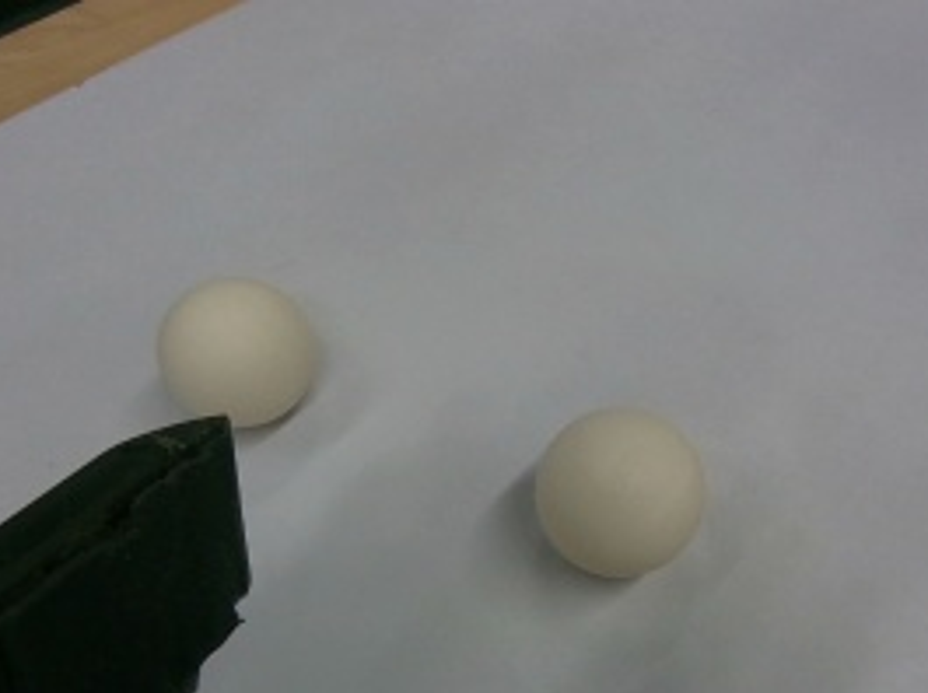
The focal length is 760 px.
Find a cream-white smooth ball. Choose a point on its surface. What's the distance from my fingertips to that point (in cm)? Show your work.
Where the fingertips would meet: at (610, 471), depth ≈ 11.4 cm
Cream-white smooth ball: at (621, 481), depth ≈ 16.5 cm
Ahead = object depth - fingertip depth = 16.5 - 11.4 = 5.1 cm
Right of the fingertips ≈ 0.7 cm
Down from the fingertips ≈ 0.6 cm
Total distance = √(ahead² + right² + down²) = √(5.1² + 0.7² + 0.6²) = 5.2 cm
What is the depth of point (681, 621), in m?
0.185
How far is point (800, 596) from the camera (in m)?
0.189
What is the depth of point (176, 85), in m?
0.303
